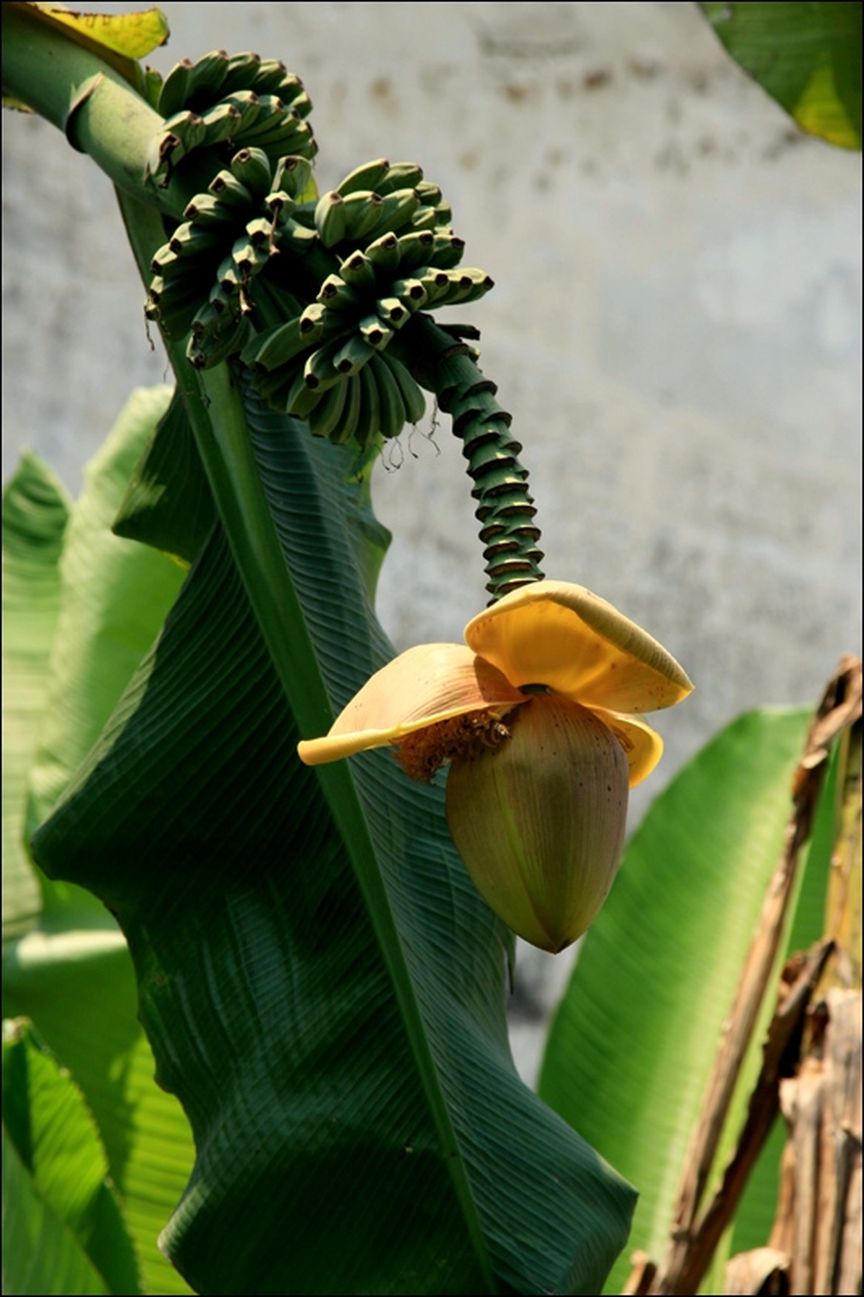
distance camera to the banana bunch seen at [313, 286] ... 1.8 m.
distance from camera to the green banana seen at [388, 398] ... 1.7 m.
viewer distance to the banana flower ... 1.6 m.
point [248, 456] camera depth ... 2.2 m.
